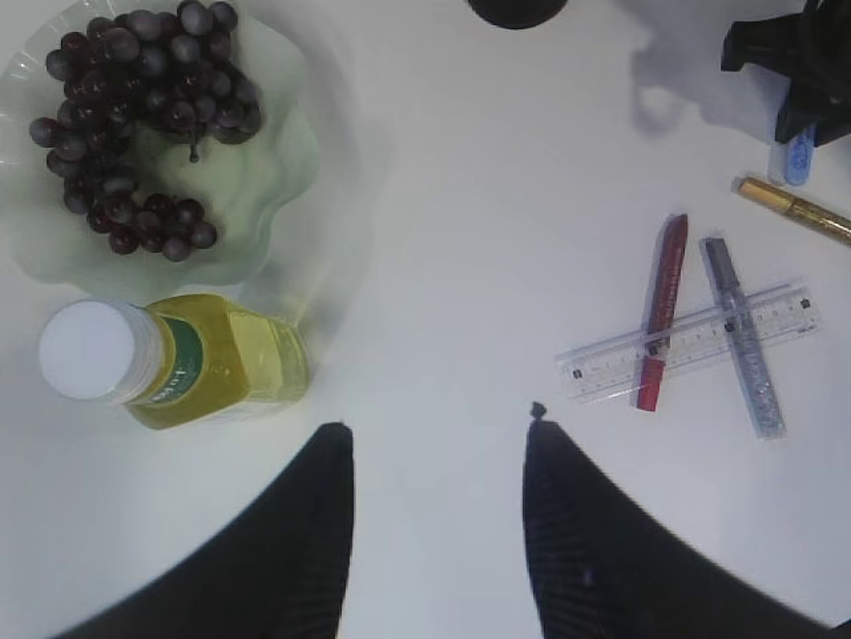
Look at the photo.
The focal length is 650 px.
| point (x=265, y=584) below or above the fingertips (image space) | below |
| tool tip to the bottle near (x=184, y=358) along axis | 6 inches |
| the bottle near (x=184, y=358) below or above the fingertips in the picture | above |
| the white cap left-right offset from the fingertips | left: 5 inches |
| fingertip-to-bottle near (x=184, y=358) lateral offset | left: 4 inches |
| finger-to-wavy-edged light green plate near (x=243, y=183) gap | 15 inches |
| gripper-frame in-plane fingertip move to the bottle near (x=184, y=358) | left: 4 inches, down: 2 inches |
